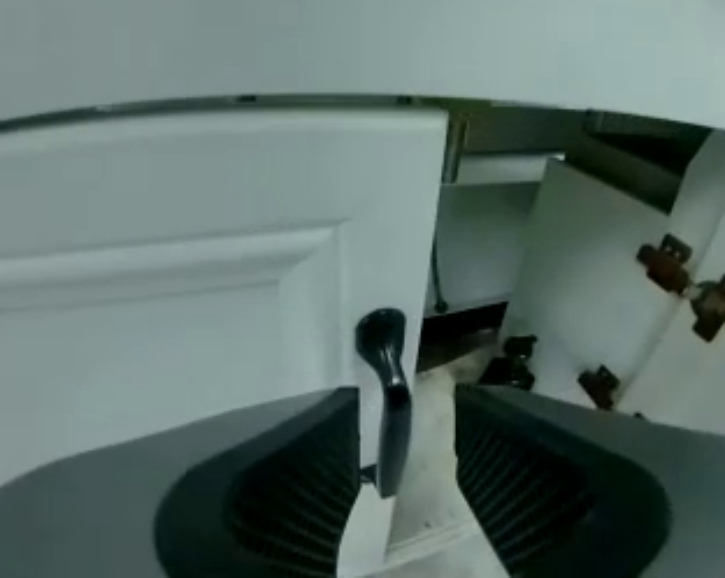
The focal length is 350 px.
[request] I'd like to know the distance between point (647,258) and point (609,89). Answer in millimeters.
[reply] 271 millimetres or so.
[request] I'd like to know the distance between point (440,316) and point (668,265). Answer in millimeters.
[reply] 522 millimetres or so.
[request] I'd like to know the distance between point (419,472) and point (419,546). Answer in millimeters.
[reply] 93 millimetres or so.
